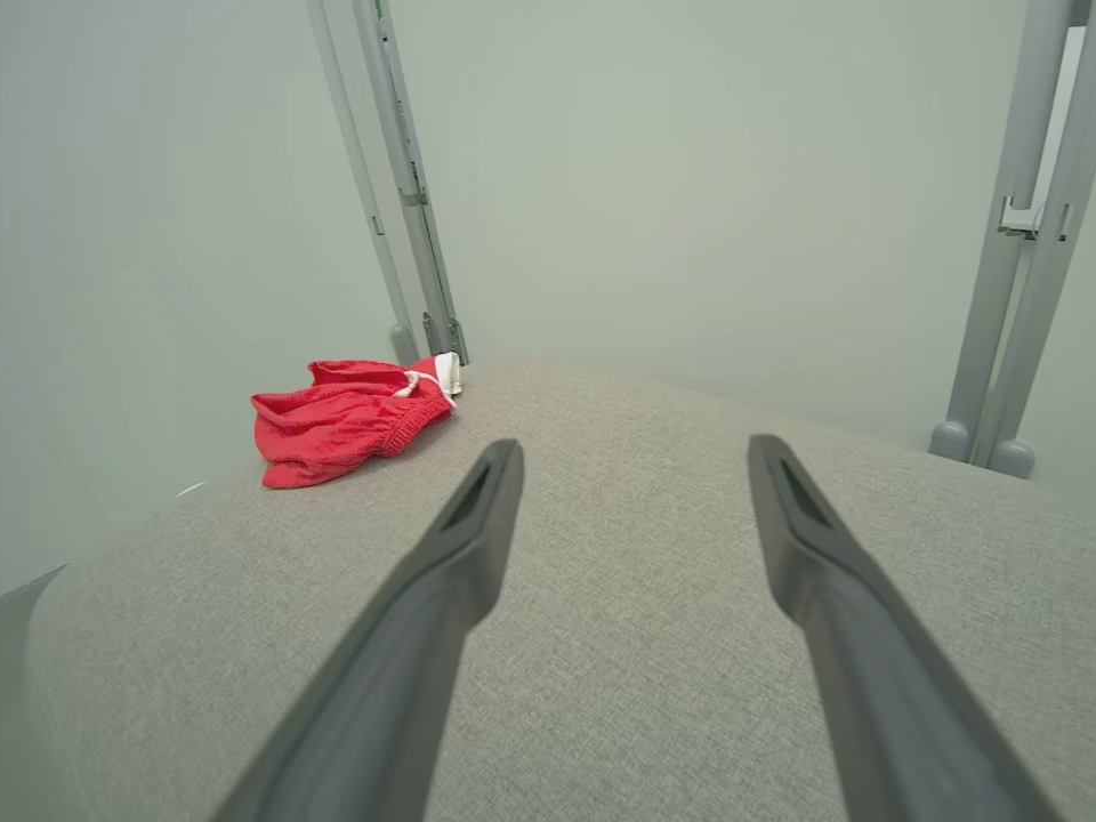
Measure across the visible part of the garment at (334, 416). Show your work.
Actual size ≈ 16.9 cm
Endpoints: (257, 446), (439, 376)
Size in the image = √((439 - 257)² + (446 - 376)²) = 195 px
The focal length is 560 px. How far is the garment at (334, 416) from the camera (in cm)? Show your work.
Distance from the camera = focal length × actual size / size in the image = 560 × 16.9 / 195 = 48.5 cm
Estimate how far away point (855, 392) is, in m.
0.75
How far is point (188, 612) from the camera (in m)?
0.35
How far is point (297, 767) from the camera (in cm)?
5.4
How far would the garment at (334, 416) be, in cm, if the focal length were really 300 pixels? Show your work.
Distance from the camera = focal length × actual size / size in the image = 300 × 16.9 / 195 = 26.0 cm
